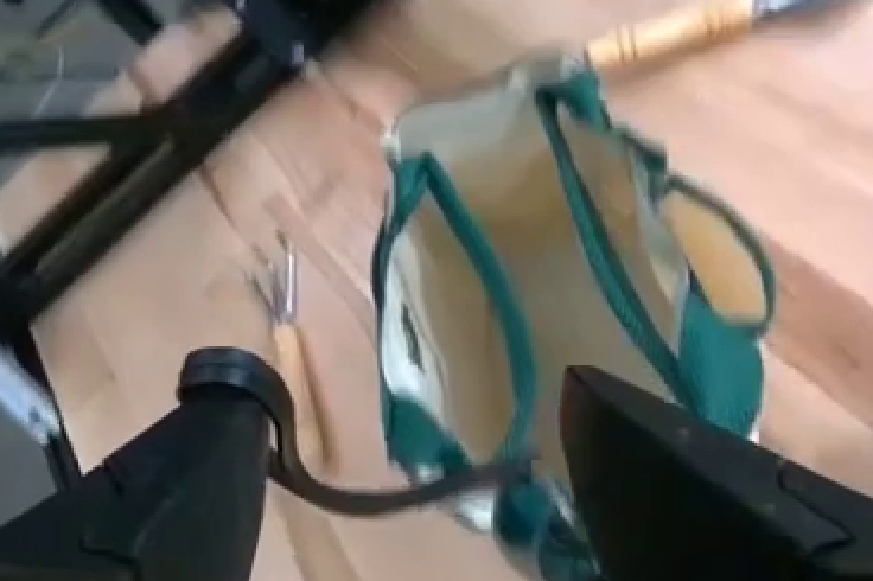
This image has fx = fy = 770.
Robot, how far forward along the approach axis is the bag at pixel (613,273) from your fingertips? Answer in a sentence.
Answer: Moving straight along its axis, the tool tip reaches the level of the bag at pixel (613,273) after 6.0 inches.
Where does the bag at pixel (613,273) sit laterally compared with the fingertips? Answer in a sentence.
Answer: To line the gripper up with the bag at pixel (613,273), it needs to move 3.0 inches right.
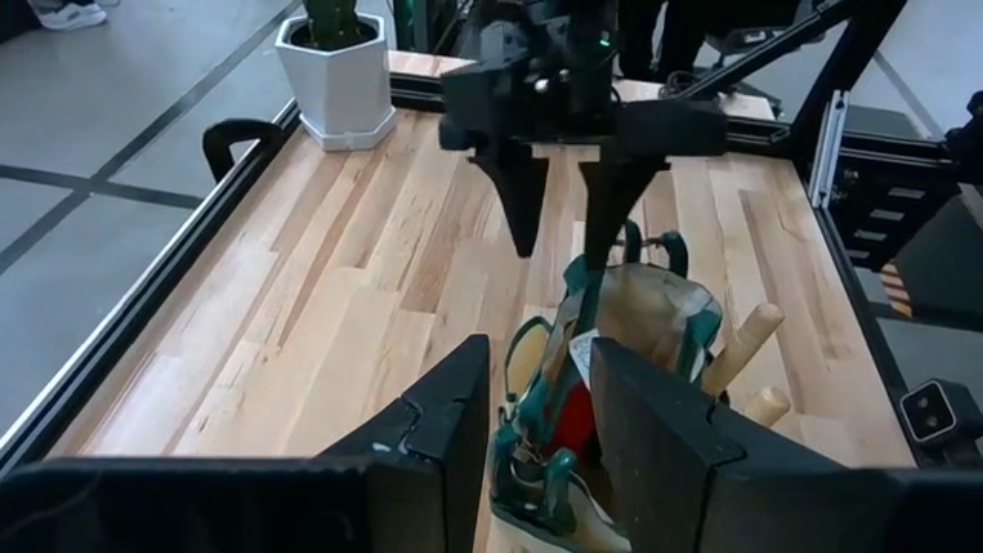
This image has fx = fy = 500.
Robot, how far forward along the approach axis is the wooden handle at pixel (765,317) from your fingertips? Answer in a sentence.
Answer: Moving straight along its axis, the tool tip reaches the level of the wooden handle at pixel (765,317) after 6.8 inches.
Where does the wooden handle at pixel (765,317) sit laterally compared with the fingertips? Answer in a sentence.
Answer: To line the gripper up with the wooden handle at pixel (765,317), it needs to move 5.9 inches right.
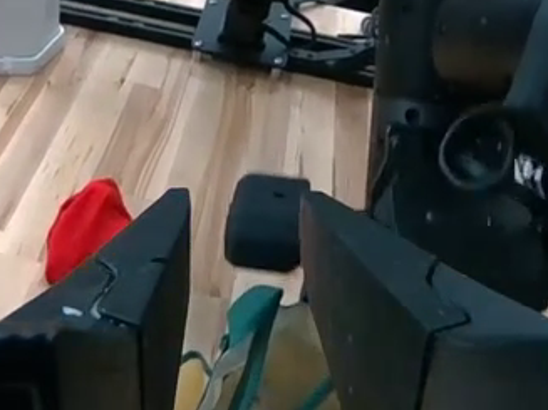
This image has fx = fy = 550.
Robot, how far forward along the approach axis is the bag at pixel (265,387) from your fingertips? Answer in a sentence.
Answer: Moving straight along its axis, the tool tip reaches the level of the bag at pixel (265,387) after 5.9 inches.
Where does the bag at pixel (265,387) sit laterally compared with the fingertips? Answer in a sentence.
Answer: To line the gripper up with the bag at pixel (265,387), it needs to move 1.2 inches right.
